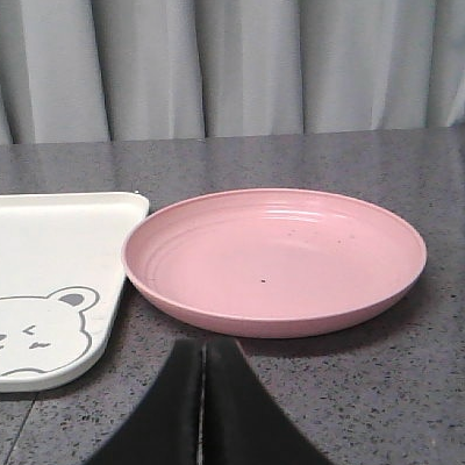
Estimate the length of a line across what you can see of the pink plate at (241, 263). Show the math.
Real span ~ 18.5 cm
Opposite edges: (124, 263), (426, 263)
Span in pixels = 426 - 124 = 302 px
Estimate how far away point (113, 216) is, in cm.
49.7
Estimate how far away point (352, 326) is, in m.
0.335
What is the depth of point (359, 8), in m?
0.703
